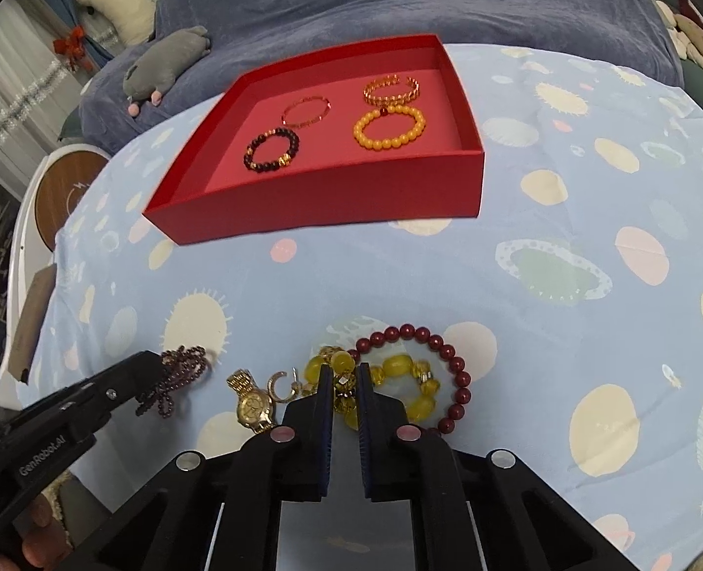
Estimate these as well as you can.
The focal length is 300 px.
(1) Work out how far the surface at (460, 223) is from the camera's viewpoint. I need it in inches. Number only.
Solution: 6.7
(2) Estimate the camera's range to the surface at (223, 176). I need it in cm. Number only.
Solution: 26.4
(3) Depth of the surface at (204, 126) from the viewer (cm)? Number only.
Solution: 25.2
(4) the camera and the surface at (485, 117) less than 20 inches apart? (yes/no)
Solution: Yes.
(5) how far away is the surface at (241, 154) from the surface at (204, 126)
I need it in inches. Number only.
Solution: 2.1
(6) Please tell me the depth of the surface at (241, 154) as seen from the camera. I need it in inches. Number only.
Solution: 10.8
